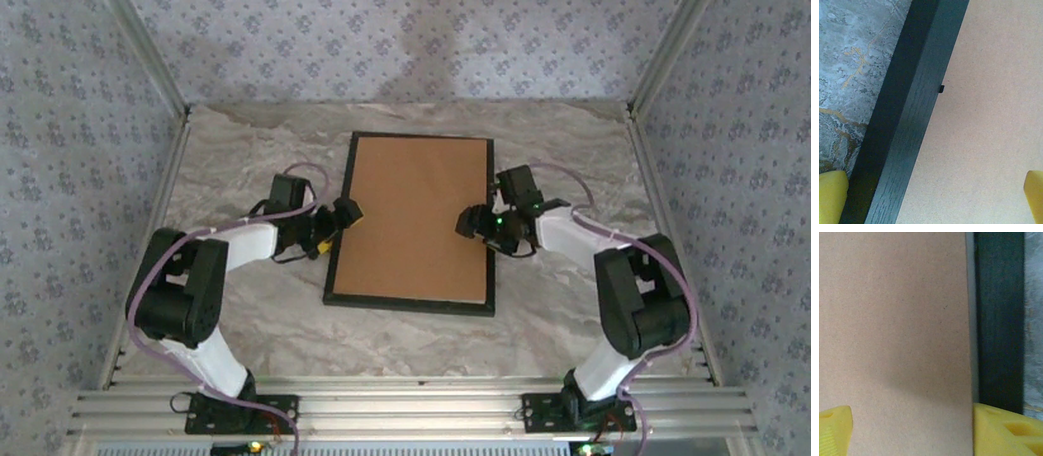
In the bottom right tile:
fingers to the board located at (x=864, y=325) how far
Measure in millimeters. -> Distance is 72 millimeters.
